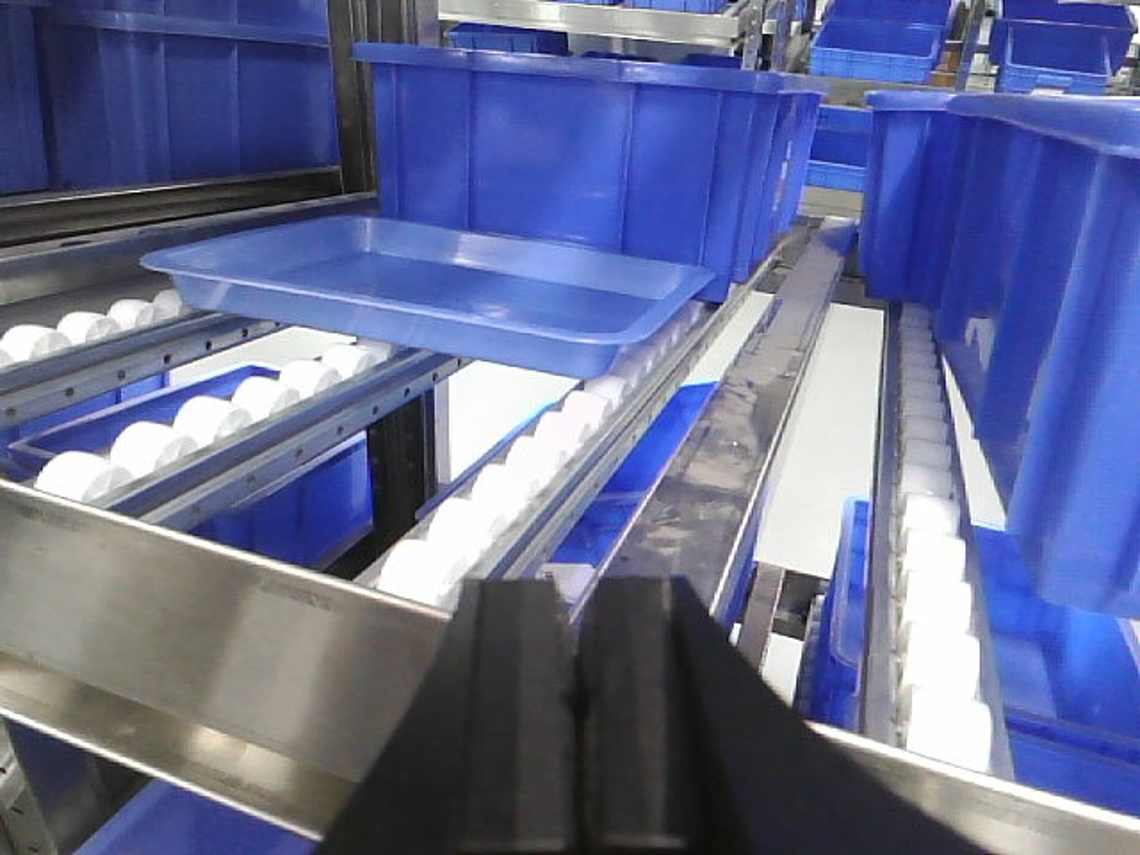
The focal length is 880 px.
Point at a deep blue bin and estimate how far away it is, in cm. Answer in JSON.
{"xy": [631, 159], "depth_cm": 68.7}
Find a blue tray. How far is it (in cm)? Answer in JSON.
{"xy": [528, 303], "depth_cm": 63.9}
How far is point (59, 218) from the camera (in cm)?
69.2
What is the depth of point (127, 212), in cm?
71.3
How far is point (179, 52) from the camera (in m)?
0.79
